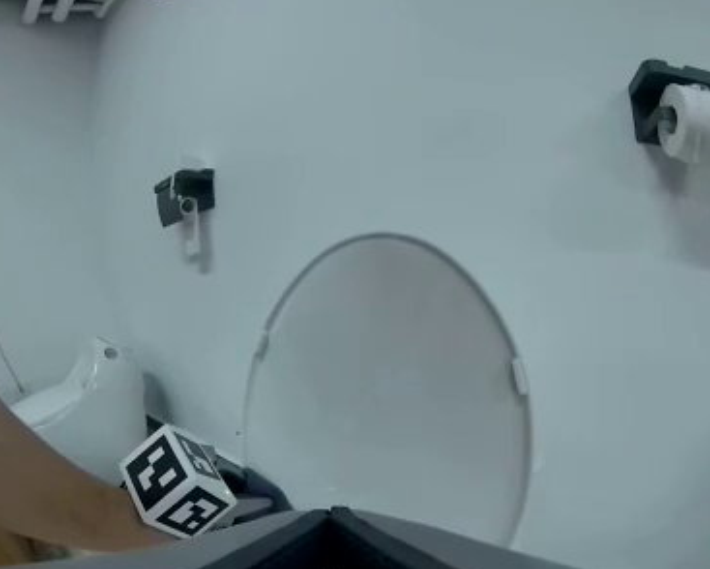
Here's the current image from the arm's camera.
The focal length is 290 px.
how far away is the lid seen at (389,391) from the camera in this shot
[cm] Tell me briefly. About 28.2 centimetres from the camera.
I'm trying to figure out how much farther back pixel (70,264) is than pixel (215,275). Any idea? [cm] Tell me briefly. Roughly 34.4 centimetres.
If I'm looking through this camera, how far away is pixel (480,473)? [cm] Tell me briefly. Close to 22.6 centimetres.
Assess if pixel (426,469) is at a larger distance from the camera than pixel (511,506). Yep
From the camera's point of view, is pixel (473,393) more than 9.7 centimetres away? Yep
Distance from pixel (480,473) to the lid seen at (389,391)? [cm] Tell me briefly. It's about 12.1 centimetres.
